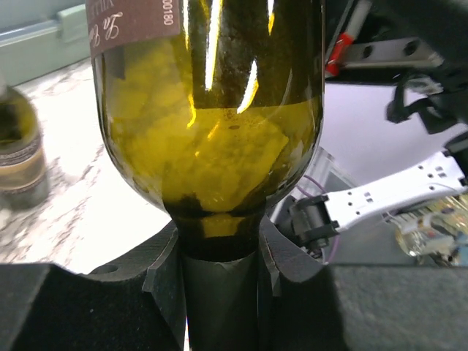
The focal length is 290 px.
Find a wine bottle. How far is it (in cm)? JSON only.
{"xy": [210, 84], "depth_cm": 6.9}
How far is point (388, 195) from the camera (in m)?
0.443
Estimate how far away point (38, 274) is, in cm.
3.4
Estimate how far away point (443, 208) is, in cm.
69.7
